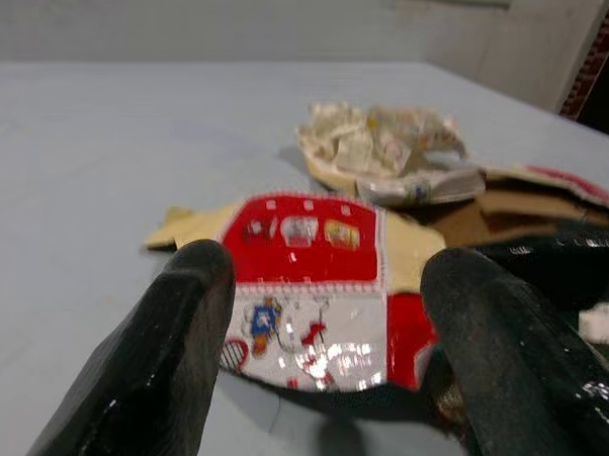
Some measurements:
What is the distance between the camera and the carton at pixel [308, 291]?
The camera is separated from the carton at pixel [308, 291] by 17.9cm.

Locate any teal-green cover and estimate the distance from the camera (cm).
This photo doesn't show any teal-green cover.

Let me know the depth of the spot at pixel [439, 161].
The depth of the spot at pixel [439, 161] is 38.4cm.

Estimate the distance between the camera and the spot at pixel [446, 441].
The distance between the lens and the spot at pixel [446, 441] is 15.3cm.

